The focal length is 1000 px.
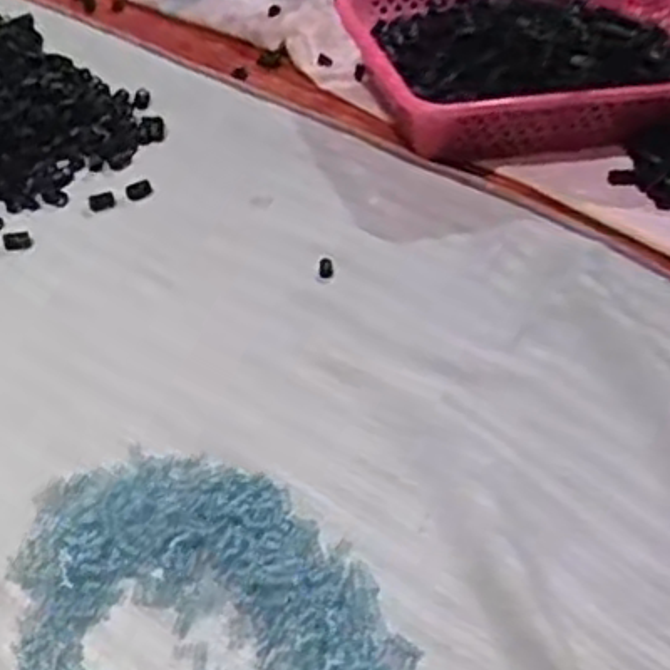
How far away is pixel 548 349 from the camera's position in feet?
2.262

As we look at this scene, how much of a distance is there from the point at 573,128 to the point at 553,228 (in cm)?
12.1

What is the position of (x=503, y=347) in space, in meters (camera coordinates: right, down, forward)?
(0.115, 0.009, 0.690)

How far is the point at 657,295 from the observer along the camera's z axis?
74.5 centimetres

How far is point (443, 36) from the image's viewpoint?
0.865m

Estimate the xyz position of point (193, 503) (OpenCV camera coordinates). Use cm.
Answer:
(-7.9, 9.4, 56.0)

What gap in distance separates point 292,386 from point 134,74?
40.0 cm

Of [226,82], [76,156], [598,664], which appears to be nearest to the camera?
[598,664]

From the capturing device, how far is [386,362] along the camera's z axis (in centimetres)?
67.1

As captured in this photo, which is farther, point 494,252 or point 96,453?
point 494,252

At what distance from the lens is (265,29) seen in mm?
973

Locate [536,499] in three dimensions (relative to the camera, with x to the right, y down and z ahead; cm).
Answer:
(11.6, 9.5, 58.7)

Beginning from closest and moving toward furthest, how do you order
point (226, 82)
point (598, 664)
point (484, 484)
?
point (598, 664) < point (484, 484) < point (226, 82)

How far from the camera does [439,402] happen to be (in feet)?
2.099

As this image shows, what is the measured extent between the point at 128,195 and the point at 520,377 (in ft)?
1.098

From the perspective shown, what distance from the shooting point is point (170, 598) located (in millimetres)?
526

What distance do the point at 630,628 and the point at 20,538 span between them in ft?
1.083

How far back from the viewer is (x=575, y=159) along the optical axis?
0.886 metres

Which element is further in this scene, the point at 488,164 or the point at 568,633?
the point at 488,164

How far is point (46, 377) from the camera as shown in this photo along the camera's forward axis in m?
0.632

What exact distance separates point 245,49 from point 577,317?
443mm

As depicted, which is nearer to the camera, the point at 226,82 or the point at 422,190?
the point at 422,190

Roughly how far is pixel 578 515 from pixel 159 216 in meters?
0.376
